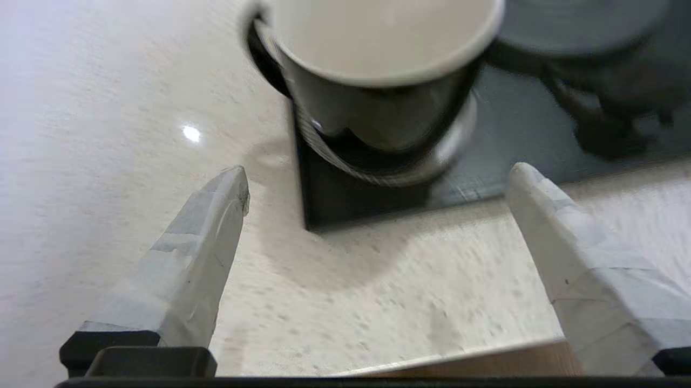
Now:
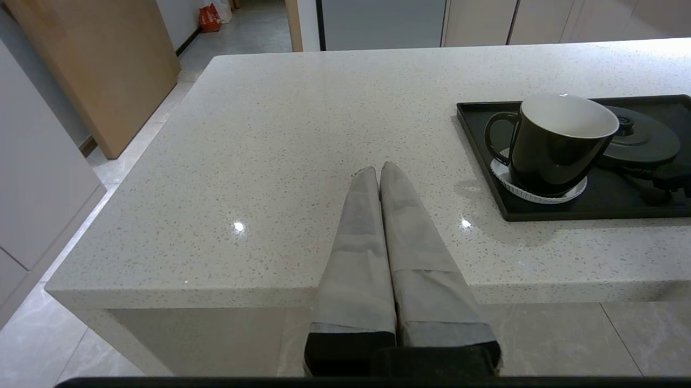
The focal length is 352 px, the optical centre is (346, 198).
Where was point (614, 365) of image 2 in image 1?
hidden
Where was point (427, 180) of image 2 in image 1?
[201, 155]
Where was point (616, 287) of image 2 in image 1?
[496, 356]
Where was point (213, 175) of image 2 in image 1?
out of view
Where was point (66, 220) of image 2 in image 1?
out of view
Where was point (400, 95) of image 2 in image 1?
out of view
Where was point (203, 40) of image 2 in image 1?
out of view
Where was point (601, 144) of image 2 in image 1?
[454, 77]
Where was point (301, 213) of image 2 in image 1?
out of view
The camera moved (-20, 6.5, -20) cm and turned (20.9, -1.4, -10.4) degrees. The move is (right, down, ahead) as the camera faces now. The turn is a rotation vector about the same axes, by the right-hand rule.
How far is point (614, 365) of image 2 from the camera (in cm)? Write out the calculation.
Same point in image 1: hidden, so can't triangulate
Depth ~ 107.9 cm
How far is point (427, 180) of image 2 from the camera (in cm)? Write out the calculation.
Same point in image 1: (201, 155)
Lens distortion: small
Without the rotation = (201, 155) rotated by (-20.9, 1.4, 10.4) degrees = (208, 259)
Parallax in x = 208 - 427 = -219 px
Pixels from centre = 208 - 346 = -138 px
Depth = (focal length * move right - pixels from centre * move ahead) / parallax = (352 * (-20) - (-138) * (-20)) / (-219) = (-7040 - 2760) / (-219) = -9800 / (-219) = 44.7 cm
